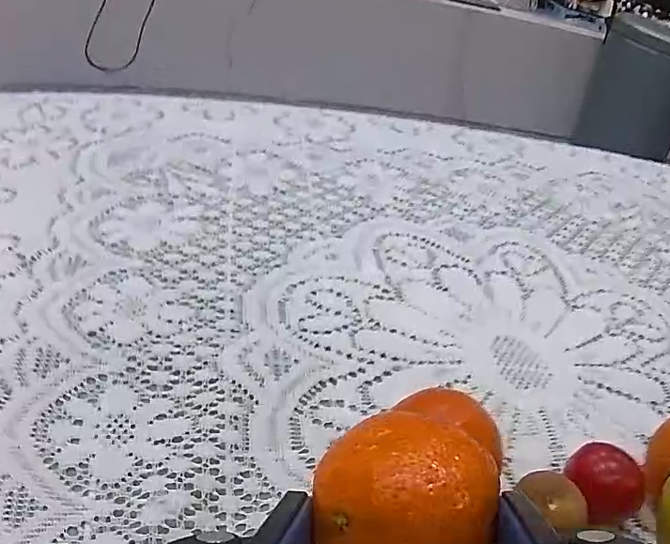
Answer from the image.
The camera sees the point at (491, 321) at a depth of 33.7 cm.
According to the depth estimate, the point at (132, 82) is 163.8 cm from the camera.
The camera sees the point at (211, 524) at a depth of 21.8 cm.
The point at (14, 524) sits 20.4 cm from the camera.
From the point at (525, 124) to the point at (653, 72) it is 39.1 cm.
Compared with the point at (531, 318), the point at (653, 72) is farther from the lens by 114.8 cm.
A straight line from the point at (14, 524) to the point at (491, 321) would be 23.5 cm long.
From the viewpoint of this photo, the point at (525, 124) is 179.1 cm away.
